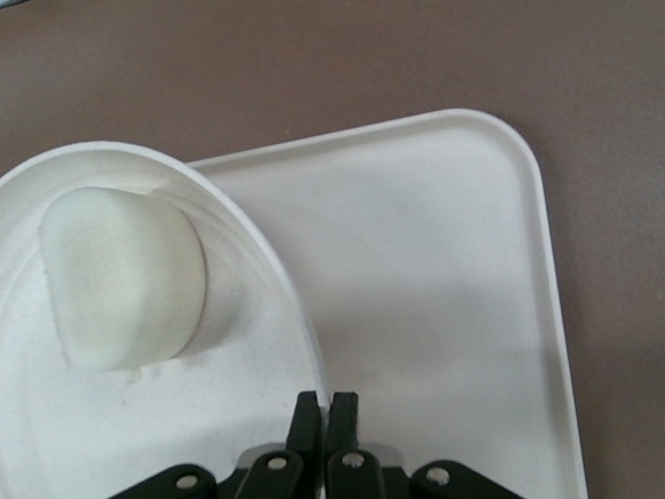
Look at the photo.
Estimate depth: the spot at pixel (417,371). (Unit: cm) 21.5 centimeters
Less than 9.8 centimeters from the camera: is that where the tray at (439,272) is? nope
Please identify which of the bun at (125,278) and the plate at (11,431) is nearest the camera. the bun
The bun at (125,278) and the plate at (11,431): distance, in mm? 115 millimeters
